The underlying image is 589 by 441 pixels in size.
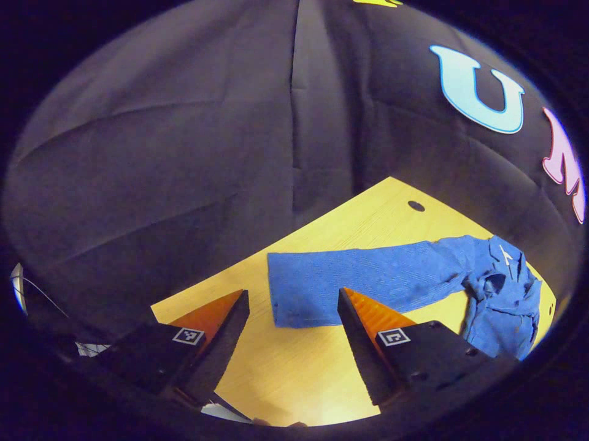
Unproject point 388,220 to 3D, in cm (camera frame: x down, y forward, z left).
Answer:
(0.0, 39.0, -20.2)

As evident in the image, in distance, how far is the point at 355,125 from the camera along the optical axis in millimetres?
643

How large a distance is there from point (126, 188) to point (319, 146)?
0.686 metres

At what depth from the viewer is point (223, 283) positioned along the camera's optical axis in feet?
0.850

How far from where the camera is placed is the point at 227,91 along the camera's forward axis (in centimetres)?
43.6

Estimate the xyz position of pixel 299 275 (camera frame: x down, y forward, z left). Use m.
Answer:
(0.092, 0.276, -0.008)

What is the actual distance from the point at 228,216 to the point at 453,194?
2.548 ft

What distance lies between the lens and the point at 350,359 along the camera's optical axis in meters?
0.163

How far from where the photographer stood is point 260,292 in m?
0.250

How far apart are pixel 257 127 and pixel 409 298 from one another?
2.125 ft

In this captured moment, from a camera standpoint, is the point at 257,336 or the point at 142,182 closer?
the point at 257,336

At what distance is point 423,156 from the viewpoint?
1.647 ft

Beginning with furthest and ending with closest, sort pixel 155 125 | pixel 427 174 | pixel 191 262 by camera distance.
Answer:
pixel 191 262
pixel 427 174
pixel 155 125

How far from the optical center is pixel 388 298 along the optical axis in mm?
236

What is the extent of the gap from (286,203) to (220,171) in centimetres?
33.1

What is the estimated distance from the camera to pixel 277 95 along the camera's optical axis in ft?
1.752

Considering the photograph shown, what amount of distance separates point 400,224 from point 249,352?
1.264 feet

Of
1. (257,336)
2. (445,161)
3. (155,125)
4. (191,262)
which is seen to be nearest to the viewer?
(257,336)

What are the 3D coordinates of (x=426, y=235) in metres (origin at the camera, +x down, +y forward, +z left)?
(0.035, 0.352, -0.282)

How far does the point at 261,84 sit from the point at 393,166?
1.794ft

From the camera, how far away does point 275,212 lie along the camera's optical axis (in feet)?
2.615

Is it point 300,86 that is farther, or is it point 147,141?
point 300,86

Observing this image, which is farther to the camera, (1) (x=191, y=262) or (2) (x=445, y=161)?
(1) (x=191, y=262)
